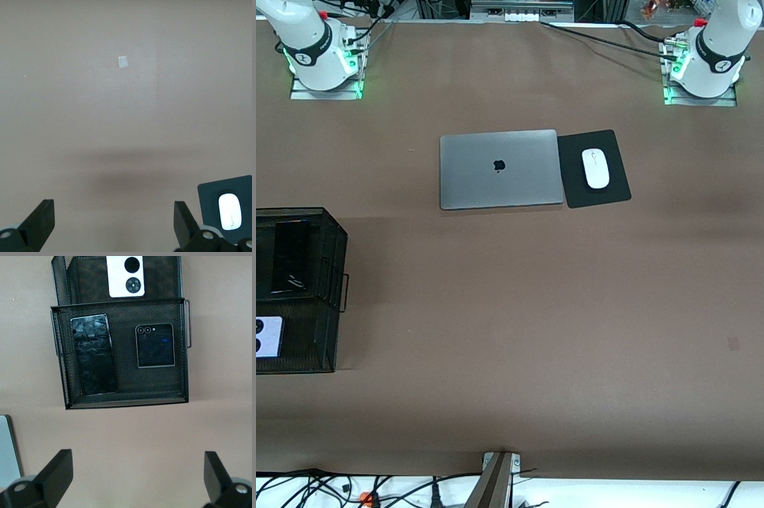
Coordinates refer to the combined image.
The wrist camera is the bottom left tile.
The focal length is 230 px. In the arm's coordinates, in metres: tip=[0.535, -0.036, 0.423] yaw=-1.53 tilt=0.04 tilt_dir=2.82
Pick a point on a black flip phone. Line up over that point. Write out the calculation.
Black flip phone: at (154, 345)
Going straight down, the gripper lands at: (151, 373)
Error right in the picture ≈ 0.009 m
Error up in the picture ≈ 0.075 m
Picture right, in the arm's axes = (cos(yaw), sin(yaw)) = (cos(-1.53), sin(-1.53)) = (0.041, -0.999)
Picture up, in the arm's axes = (-sin(yaw), cos(yaw)) = (0.999, 0.041)
Move = error right × picture right + error up × picture up = 0.009 × (0.041, -0.999) + 0.075 × (0.999, 0.041) = (0.075, -0.006) m
Goal = tip + move = (0.535, -0.036) + (0.075, -0.006) = (0.610, -0.042) m
Length of the move = √(0.075² + (-0.006)²) = 0.075 m
Lined up to begin with (within 0.02 m)? 0.075 ≥ 0.02, so no
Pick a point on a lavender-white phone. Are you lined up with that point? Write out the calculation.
Lavender-white phone: at (126, 275)
Going straight down, the gripper lands at: (151, 373)
Error right in the picture ≈ -0.047 m
Error up in the picture ≈ 0.220 m
Picture right, in the arm's axes = (cos(yaw), sin(yaw)) = (cos(-1.53), sin(-1.53)) = (0.041, -0.999)
Picture up, in the arm's axes = (-sin(yaw), cos(yaw)) = (0.999, 0.041)
Move = error right × picture right + error up × picture up = -0.047 × (0.041, -0.999) + 0.220 × (0.999, 0.041) = (0.218, 0.056) m
Goal = tip + move = (0.535, -0.036) + (0.218, 0.056) = (0.753, 0.020) m
Length of the move = √(0.218² + 0.056²) = 0.225 m
Lined up (within 0.02 m)? 0.225 ≥ 0.02, so no
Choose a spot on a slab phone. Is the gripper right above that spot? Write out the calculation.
Slab phone: at (93, 354)
Going straight down, the gripper lands at: (151, 373)
Error right in the picture ≈ -0.111 m
Error up in the picture ≈ 0.059 m
Picture right, in the arm's axes = (cos(yaw), sin(yaw)) = (cos(-1.53), sin(-1.53)) = (0.041, -0.999)
Picture up, in the arm's axes = (-sin(yaw), cos(yaw)) = (0.999, 0.041)
Move = error right × picture right + error up × picture up = -0.111 × (0.041, -0.999) + 0.059 × (0.999, 0.041) = (0.054, 0.113) m
Goal = tip + move = (0.535, -0.036) + (0.054, 0.113) = (0.589, 0.077) m
Length of the move = √(0.054² + 0.113²) = 0.125 m
Lined up (within 0.02 m)? 0.125 ≥ 0.02, so no
